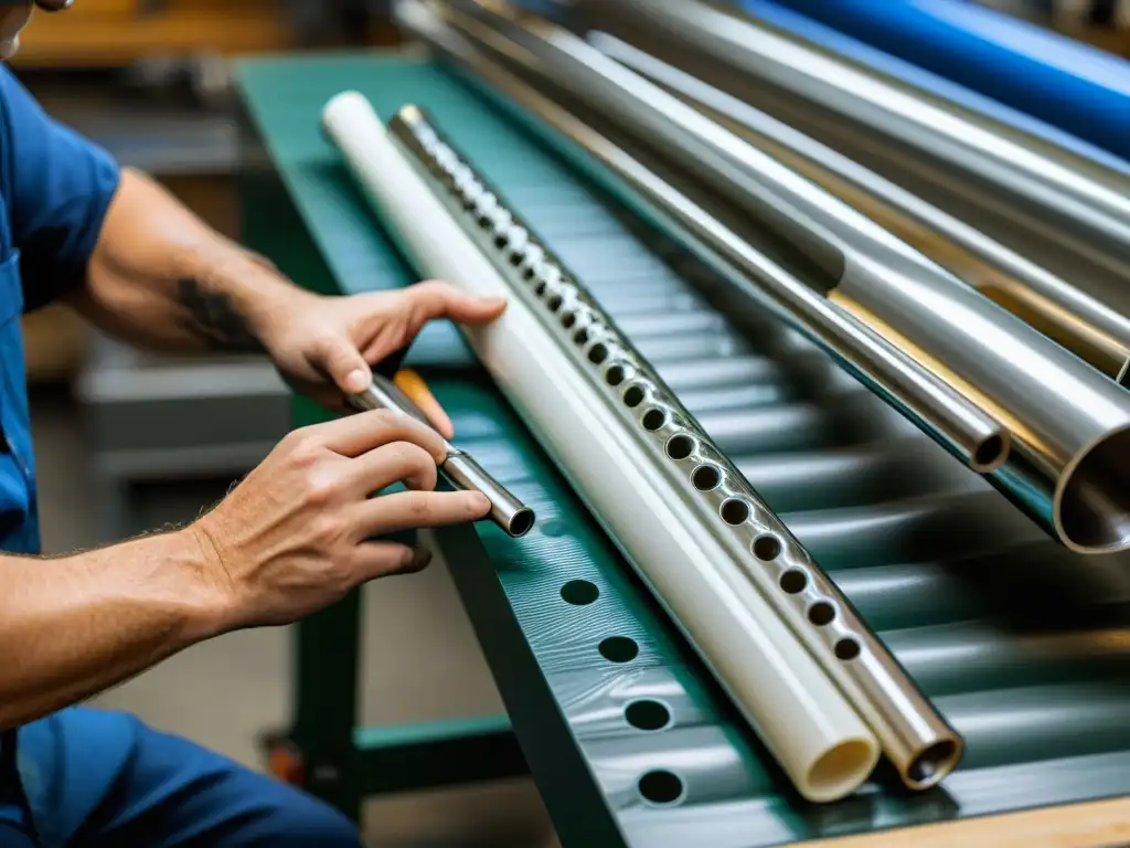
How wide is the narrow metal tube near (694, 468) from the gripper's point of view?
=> approximately 1.2 inches
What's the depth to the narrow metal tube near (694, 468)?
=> approximately 43.6 inches
